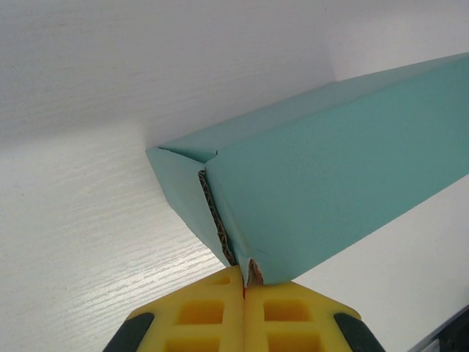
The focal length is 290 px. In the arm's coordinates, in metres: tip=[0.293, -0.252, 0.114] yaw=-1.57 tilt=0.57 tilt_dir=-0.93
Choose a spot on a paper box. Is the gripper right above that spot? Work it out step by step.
Paper box: at (279, 186)
Spot straight below the gripper: (166, 213)
Offset right in the picture ≈ 0.007 m
Offset up in the picture ≈ 0.033 m
Picture right, in the arm's axes = (cos(yaw), sin(yaw)) = (cos(-1.57), sin(-1.57)) = (0.001, -1.000)
Picture up, in the arm's axes = (-sin(yaw), cos(yaw)) = (1.000, 0.001)
Move = offset right · picture right + offset up · picture up = 0.007 · (0.001, -1.000) + 0.033 · (1.000, 0.001) = (0.033, -0.007) m
New position = tip + move = (0.293, -0.252) + (0.033, -0.007) = (0.326, -0.259) m
Length of the move = √(0.033² + (-0.007)²) = 0.034 m
Lined up (within 0.02 m)? 0.034 ≥ 0.02, so no
